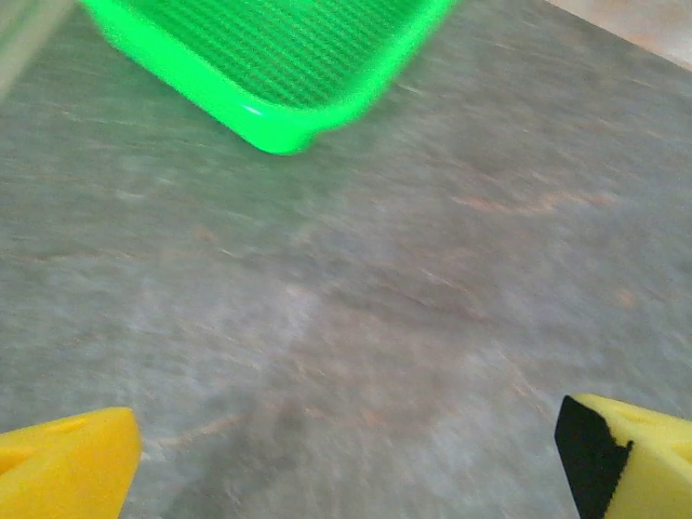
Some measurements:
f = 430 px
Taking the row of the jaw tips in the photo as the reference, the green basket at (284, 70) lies above it.
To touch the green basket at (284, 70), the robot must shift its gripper 6 cm to the left, 6 cm up and 33 cm forward.
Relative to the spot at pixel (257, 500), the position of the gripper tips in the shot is higher.
